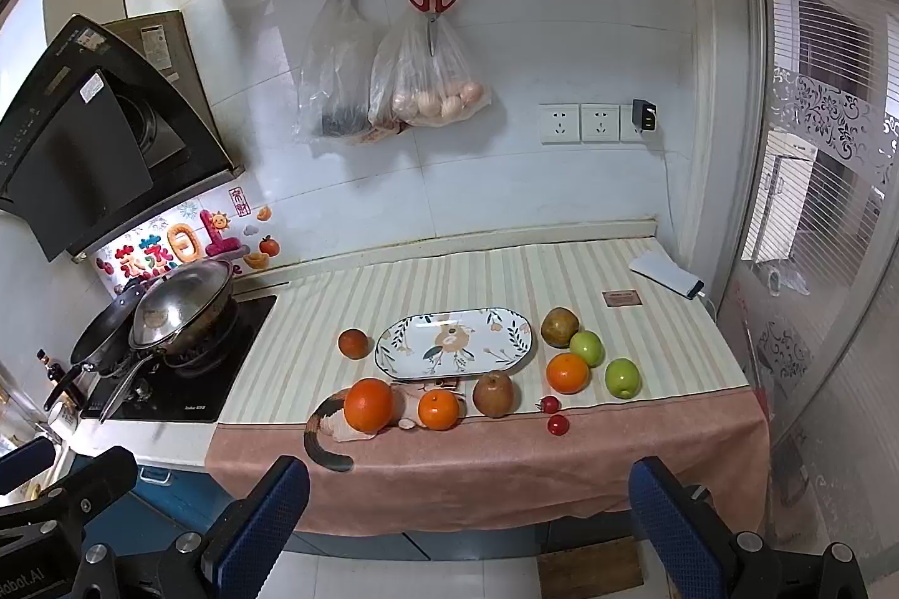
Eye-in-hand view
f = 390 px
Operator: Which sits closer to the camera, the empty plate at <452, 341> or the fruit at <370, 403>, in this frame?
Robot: the fruit
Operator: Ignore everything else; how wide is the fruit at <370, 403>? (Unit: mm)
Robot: ~77mm
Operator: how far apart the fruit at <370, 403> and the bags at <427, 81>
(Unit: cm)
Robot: ~56.3cm
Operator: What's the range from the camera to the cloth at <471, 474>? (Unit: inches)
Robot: ~21.0in
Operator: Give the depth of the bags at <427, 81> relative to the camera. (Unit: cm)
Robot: ~56.8cm
